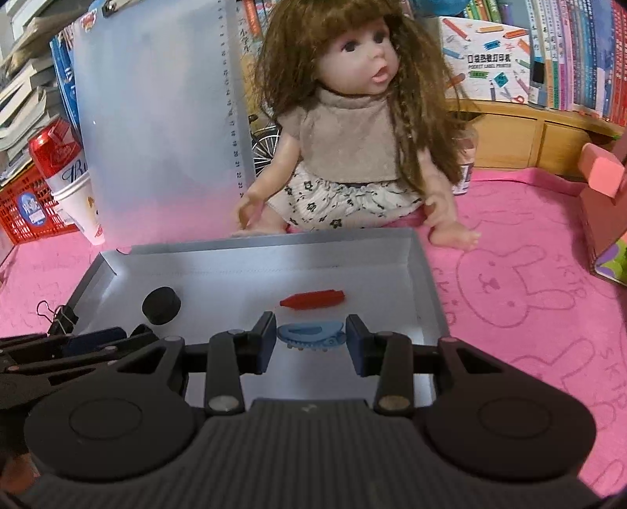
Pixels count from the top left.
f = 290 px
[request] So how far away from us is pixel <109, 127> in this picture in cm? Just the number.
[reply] 25.8
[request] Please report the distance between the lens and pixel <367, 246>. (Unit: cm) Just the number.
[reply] 21.2
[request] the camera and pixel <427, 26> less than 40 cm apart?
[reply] Yes.
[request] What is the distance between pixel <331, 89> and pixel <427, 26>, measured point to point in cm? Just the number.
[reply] 15.8
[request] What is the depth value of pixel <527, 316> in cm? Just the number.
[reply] 16.5
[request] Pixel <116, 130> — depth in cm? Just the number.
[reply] 26.0
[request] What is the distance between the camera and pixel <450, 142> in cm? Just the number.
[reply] 21.7
